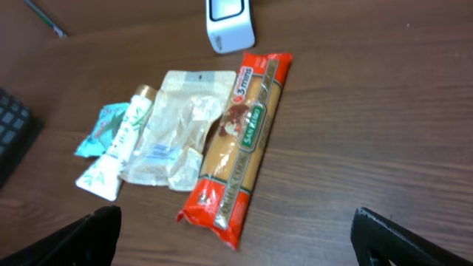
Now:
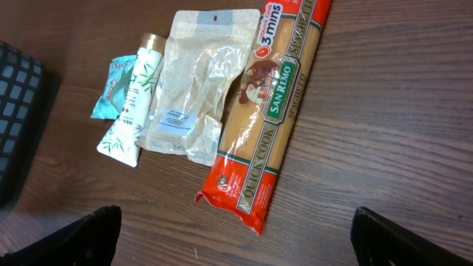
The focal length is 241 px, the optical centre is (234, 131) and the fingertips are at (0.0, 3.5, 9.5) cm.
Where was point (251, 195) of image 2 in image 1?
[228, 211]
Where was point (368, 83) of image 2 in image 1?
[316, 124]
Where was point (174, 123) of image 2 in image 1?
[160, 154]
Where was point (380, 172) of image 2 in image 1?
[331, 188]
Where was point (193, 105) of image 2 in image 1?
[178, 140]
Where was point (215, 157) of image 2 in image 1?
[196, 182]
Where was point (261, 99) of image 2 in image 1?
[237, 132]
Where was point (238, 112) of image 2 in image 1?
[218, 143]
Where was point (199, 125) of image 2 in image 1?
[182, 156]
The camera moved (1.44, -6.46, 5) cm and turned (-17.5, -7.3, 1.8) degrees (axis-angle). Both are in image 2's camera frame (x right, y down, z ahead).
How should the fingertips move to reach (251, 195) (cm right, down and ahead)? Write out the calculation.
Same point in image 1: (228, 211)
Lens distortion: small
With the camera's turn undone = (228, 211) rotated by (17.5, 7.3, -1.8) degrees = (260, 134)
Disparity in y = 134 - 195 = -61 px
Pixels from centre = 134 - 131 = 3 px
Depth = (focal length * move down - pixels from centre * move ahead) / disparity = (241 * (-6.46) - 3 * 5) / (-61) = (-1556.86 - 15) / (-61) = -1571.86 / (-61) = 25.8 cm
Right of the camera = (x - centre x) * depth / focal length = (251 - 234) * 25.8 / 241 = 1.8 cm
Down from the camera = (y - centre y) * depth / focal length = (195 - 131) * 25.8 / 241 = 6.9 cm
Offset = (right, down, depth) - fingertips = (1.8, 6.9, 25.8) - (0.0, 3.5, 9.5) = (1.8, 3.4, 16.3) cm
Would the fingertips close on that exact spot? no
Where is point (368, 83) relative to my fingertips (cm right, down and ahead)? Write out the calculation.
Same point in image 1: (316, 124)
Lens distortion: small
With the camera's turn undone = (316, 124) rotated by (17.5, 7.3, -1.8) degrees = (357, 41)
Disparity in y = 41 - 83 = -42 px
Pixels from centre = 41 - 131 = -90 px
Depth = (focal length * move down - pixels from centre * move ahead) / disparity = (241 * (-6.46) - (-90) * 5) / (-42) = (-1556.86 - (-450)) / (-42) = -1106.86 / (-42) = 26.4 cm
Right of the camera: about 14.8 cm
Down from the camera: about -5.4 cm
Offset = (right, down, depth) - fingertips = (14.8, -5.4, 26.4) - (0.0, 3.5, 9.5) = (14.8, -8.9, 16.9) cm
Would the fingertips close on that exact spot? no
